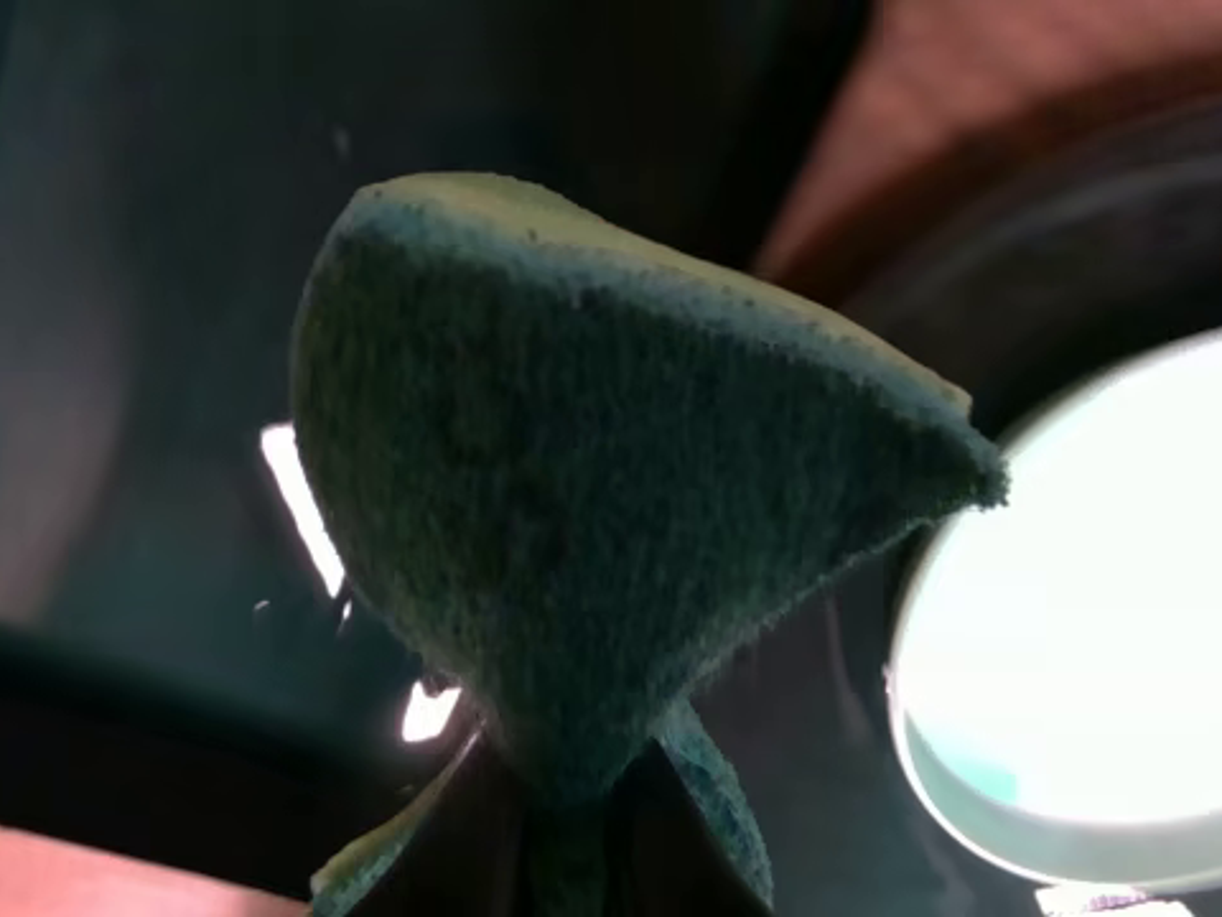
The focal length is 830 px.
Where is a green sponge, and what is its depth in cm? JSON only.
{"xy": [617, 444], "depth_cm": 6.5}
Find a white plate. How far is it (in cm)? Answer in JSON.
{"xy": [1131, 653], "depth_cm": 26.1}
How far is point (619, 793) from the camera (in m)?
0.073
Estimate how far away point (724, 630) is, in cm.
7.4
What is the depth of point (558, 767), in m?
0.076
